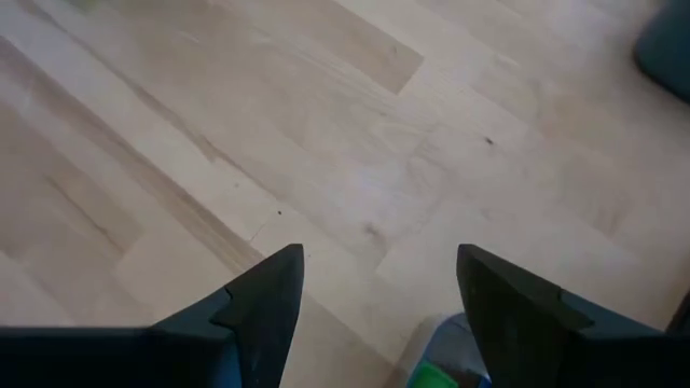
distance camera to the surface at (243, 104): 33.0 cm
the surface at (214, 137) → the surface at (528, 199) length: 28.7 cm
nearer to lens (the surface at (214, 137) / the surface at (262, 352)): The surface at (262, 352)
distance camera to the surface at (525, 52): 33.3 cm
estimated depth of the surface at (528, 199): 29.9 cm
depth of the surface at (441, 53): 33.4 cm
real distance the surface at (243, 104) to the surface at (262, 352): 29.5 cm
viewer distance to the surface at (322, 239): 29.8 cm
